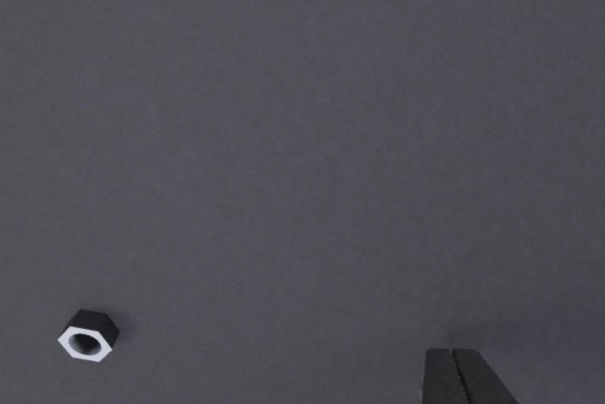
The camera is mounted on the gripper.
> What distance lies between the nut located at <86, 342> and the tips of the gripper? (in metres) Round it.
0.08 metres
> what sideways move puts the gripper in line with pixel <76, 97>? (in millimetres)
65 millimetres left
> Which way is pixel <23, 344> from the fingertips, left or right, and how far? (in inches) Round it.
4 inches left
